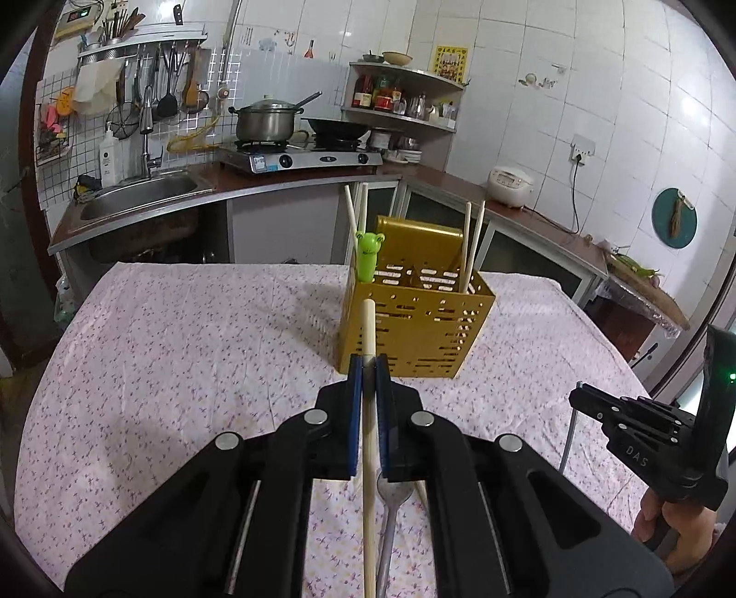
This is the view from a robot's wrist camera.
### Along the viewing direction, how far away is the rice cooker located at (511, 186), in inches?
47.0

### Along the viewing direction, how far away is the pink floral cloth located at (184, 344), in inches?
11.6

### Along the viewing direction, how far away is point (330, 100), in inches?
56.2

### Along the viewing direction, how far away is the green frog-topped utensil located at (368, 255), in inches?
9.1

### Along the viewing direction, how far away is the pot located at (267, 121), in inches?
34.9

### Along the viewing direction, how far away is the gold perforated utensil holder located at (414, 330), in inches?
11.6

